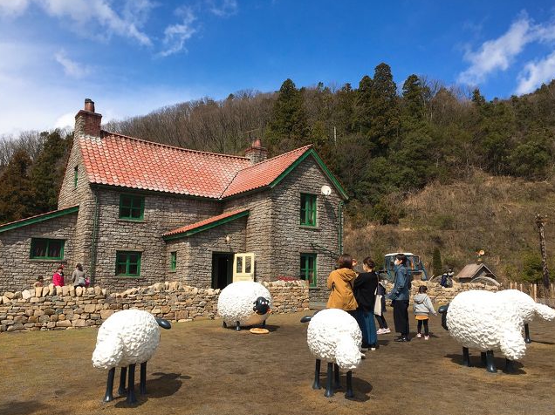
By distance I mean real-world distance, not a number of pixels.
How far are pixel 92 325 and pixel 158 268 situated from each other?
744 centimetres

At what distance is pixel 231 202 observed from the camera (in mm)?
22359

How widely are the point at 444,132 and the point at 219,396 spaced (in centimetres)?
5044

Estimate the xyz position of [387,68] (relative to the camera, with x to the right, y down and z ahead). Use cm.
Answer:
(1328, -1688, 5352)

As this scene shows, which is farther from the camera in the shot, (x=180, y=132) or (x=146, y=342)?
(x=180, y=132)

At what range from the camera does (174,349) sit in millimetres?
9661

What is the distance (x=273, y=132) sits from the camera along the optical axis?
4938cm

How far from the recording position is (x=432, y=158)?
4916cm

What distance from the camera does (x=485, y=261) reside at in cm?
3562

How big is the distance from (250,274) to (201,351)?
32.4 ft

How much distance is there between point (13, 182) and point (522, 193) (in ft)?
156

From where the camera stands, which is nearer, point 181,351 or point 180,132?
point 181,351

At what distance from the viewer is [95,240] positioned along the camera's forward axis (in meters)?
19.1

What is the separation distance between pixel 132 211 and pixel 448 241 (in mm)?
28693

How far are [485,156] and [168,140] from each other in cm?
4142

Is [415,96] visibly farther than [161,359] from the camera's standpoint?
Yes

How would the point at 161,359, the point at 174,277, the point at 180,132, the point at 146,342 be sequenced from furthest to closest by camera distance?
1. the point at 180,132
2. the point at 174,277
3. the point at 161,359
4. the point at 146,342

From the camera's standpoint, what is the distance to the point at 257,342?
34.5 ft

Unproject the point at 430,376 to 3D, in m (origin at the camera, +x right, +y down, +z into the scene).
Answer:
(2.45, 2.70, 7.06)

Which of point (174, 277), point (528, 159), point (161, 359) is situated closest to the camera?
point (161, 359)

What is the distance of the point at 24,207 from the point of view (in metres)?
37.0

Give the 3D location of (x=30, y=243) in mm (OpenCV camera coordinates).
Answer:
(-10437, 1527, 18607)

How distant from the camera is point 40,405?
19.0 ft
